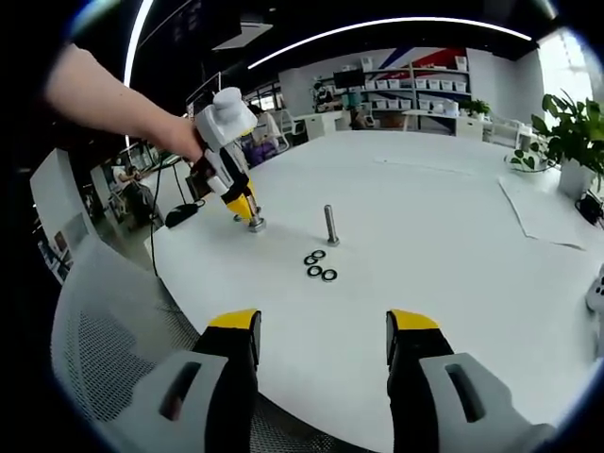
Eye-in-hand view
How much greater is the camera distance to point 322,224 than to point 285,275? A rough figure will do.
3 inches.
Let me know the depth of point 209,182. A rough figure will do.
10 inches.
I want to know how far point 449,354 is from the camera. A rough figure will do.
2 inches.
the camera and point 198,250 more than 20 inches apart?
No.
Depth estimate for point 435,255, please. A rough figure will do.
9 inches.
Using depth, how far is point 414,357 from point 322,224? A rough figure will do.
11 inches.
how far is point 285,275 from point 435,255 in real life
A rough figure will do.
8 inches.
